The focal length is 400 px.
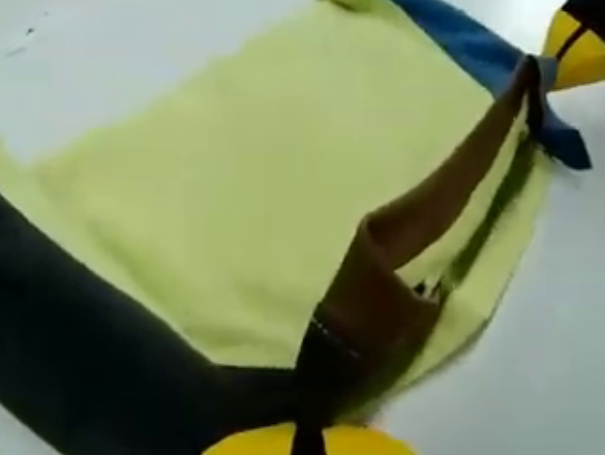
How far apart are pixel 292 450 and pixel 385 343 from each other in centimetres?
4.1

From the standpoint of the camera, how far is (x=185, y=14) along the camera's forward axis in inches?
11.30

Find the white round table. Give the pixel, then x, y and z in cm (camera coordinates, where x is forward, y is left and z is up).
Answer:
(75,14), at (30.2, 21.7, 20.4)

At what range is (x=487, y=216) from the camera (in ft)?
0.572

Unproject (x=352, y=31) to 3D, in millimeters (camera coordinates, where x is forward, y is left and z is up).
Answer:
(253, -34, 135)

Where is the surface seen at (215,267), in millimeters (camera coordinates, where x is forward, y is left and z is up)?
(154, 34, -15)

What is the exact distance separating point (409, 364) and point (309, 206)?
81 mm

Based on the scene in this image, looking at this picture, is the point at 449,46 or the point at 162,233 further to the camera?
the point at 449,46

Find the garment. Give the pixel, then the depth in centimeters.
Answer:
(246, 195), 18.1 centimeters

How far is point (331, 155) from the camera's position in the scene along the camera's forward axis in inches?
7.69

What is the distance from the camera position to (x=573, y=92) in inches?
10.37

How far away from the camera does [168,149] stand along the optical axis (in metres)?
0.192

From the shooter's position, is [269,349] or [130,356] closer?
[130,356]

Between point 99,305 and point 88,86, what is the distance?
0.598 feet

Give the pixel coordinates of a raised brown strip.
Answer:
(427, 214)

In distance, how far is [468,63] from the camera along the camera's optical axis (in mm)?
229

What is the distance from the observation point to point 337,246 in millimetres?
166

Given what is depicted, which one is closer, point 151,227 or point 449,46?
point 151,227

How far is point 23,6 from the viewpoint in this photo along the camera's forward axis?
331mm

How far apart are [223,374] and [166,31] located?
261 mm
